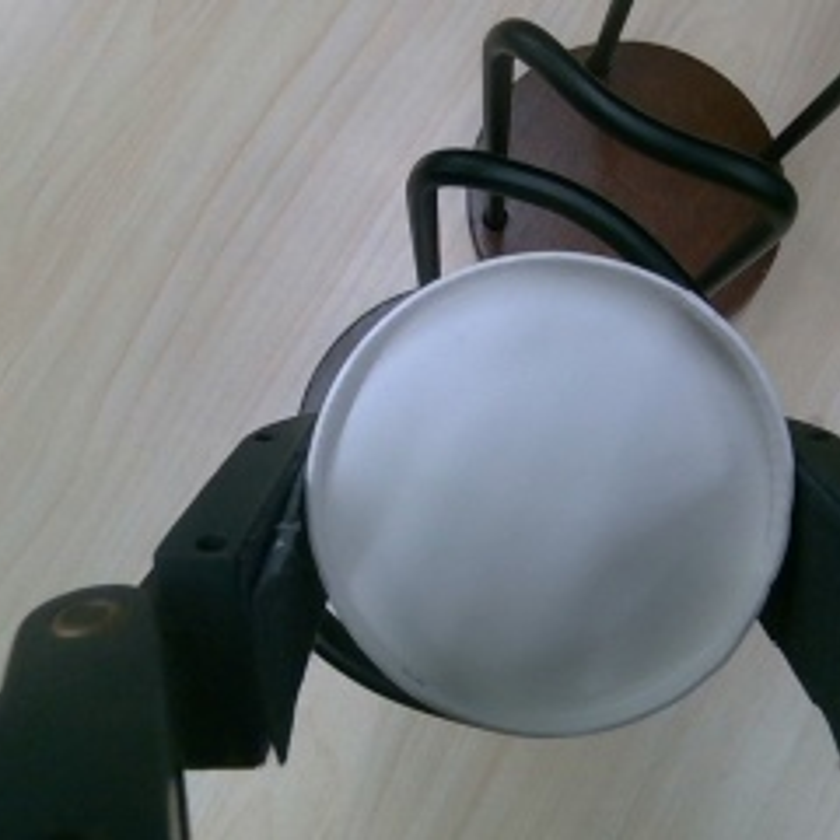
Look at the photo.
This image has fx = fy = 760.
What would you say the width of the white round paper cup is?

approx. 2.1 inches

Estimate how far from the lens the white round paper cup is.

approx. 3.4 inches

